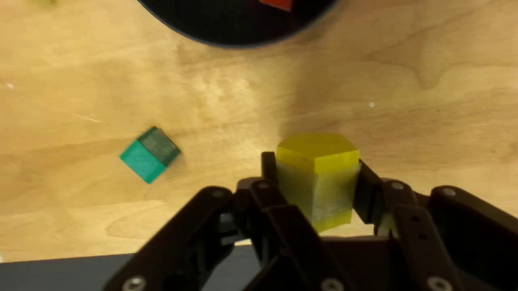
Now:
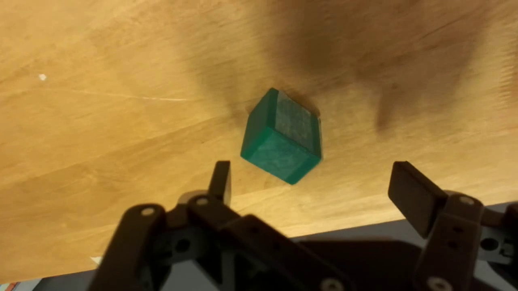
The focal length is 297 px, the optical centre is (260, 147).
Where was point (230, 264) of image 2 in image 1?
on the gripper
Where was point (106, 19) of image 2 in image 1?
[65, 64]
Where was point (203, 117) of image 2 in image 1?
[109, 136]
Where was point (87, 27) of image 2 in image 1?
[52, 66]
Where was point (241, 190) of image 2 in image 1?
[126, 198]
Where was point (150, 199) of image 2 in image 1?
[55, 194]
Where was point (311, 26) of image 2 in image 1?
[179, 96]
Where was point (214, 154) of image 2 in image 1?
[111, 165]
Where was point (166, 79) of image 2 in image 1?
[91, 106]
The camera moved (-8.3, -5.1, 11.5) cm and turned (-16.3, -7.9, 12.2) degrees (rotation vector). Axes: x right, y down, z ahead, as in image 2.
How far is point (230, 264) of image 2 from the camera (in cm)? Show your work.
Same point in image 1: it moves with the camera, so can't triangulate
Depth by eye ≈ 9.6 cm
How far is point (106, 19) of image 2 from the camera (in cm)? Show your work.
Same point in image 1: (65, 64)
Lens distortion: small
Corrected for the turn = (65, 64) rotated by (16.3, 7.9, -12.2) degrees = (81, 17)
Parallax in x = 81 - 106 = -25 px
Pixels from centre = 81 - 260 = -179 px
Depth = (focal length · move right - pixels from centre · move ahead) / parallax = (297 · (-8.3) - (-179) · 11.5) / (-25) = (-2465.1 - (-2058.5)) / (-25) = -406.6 / (-25) = 16.3 cm
